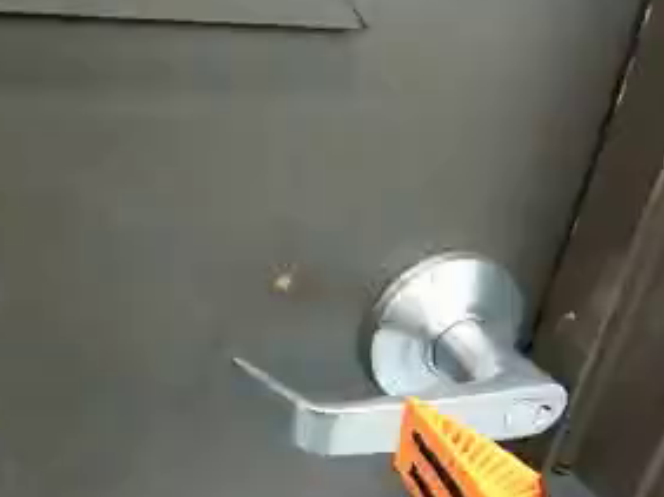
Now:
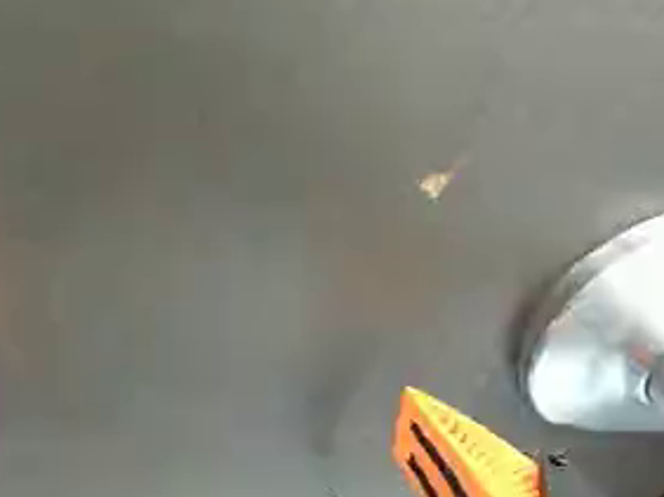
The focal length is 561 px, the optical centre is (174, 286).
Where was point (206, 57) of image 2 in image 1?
[149, 247]
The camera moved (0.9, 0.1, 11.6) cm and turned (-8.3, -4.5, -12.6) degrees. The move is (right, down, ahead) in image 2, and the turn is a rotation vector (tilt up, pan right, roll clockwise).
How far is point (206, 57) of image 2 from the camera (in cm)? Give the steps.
In image 1: (149, 247)
Lens distortion: small
Corrected for the turn = (149, 247) rotated by (8.3, 4.5, 12.6) degrees = (211, 165)
Parallax in y = 165 − 57 = 108 px
Pixels from centre = 165 − 286 = -121 px
Depth = (focal length × move down − pixels from centre × move ahead) ÷ parallax = (561 × 0.1 − (-121) × 11.6) ÷ 108 = (56.1 − (-1403.6)) ÷ 108 = 1459.7 ÷ 108 = 13.5 cm
